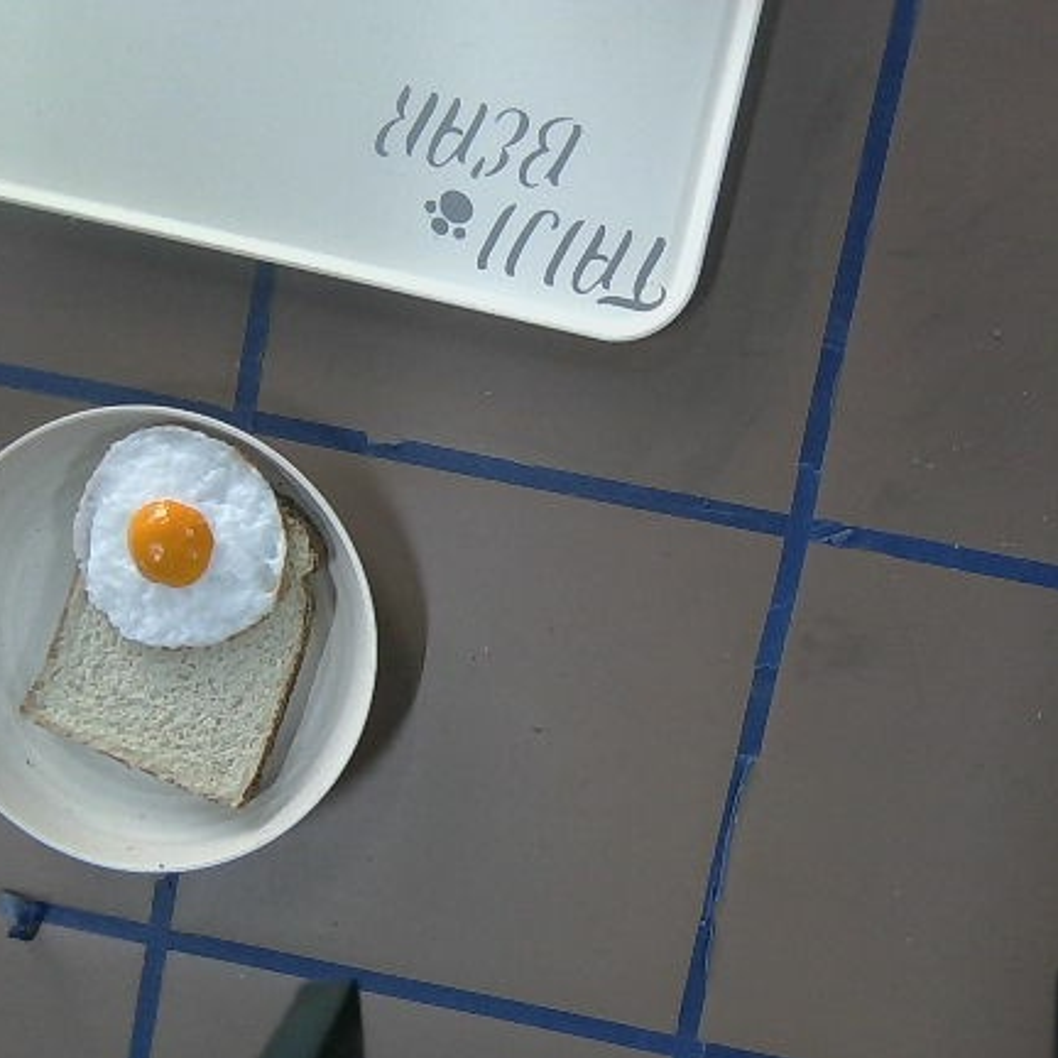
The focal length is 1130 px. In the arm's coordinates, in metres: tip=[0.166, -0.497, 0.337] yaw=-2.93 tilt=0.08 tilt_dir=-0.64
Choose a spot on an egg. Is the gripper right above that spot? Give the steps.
Egg: pixel (180, 532)
Going straight down, the gripper lands at: (689, 696)
Offset right in the image ≈ -0.207 m
Offset up in the image ≈ 0.074 m
Image right, in the arm's axes = (cos(yaw), sin(yaw)) = (cos(-2.93), sin(-2.93)) = (-0.978, -0.210)
Image up, in the arm's axes = (-sin(yaw), cos(yaw)) = (0.210, -0.978)
Move = offset right × image right + offset up × image up = -0.207 × (-0.978, -0.210) + 0.074 × (0.210, -0.978) = (0.218, -0.029) m
Goal = tip + move = (0.166, -0.497) + (0.218, -0.029) = (0.384, -0.526) m
Distance to move = √(0.218² + (-0.029)²) = 0.220 m
Lined up (within 0.02 m)? 0.220 ≥ 0.02, so no
